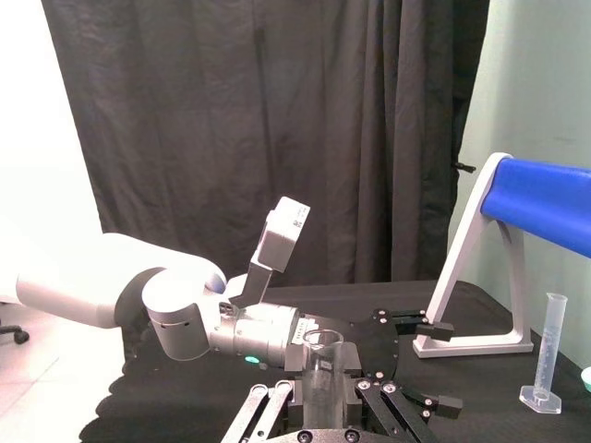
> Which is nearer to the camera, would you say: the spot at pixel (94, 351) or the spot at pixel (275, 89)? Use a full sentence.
Between the spot at pixel (94, 351) and the spot at pixel (275, 89), the one closer to the camera is the spot at pixel (275, 89).
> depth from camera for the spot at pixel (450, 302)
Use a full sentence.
The spot at pixel (450, 302) has a depth from the camera of 0.65 meters.
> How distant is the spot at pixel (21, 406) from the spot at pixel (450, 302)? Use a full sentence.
Measured in 3D, the distance from the spot at pixel (450, 302) to the spot at pixel (21, 406) is 1.67 meters.
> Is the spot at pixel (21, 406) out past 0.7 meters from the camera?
Yes.
